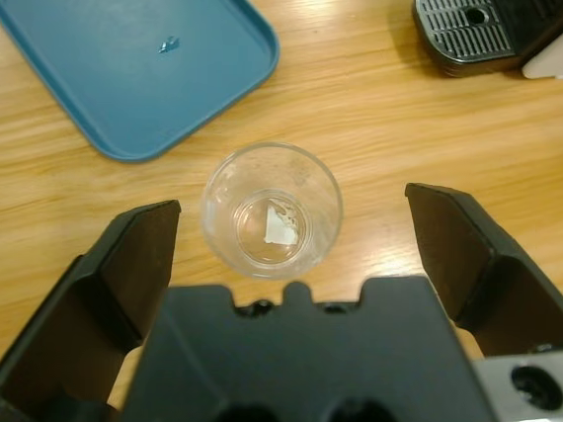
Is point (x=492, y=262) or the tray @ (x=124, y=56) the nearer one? point (x=492, y=262)
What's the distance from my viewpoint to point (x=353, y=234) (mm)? about 233 mm
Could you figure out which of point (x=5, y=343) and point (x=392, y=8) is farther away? point (x=392, y=8)
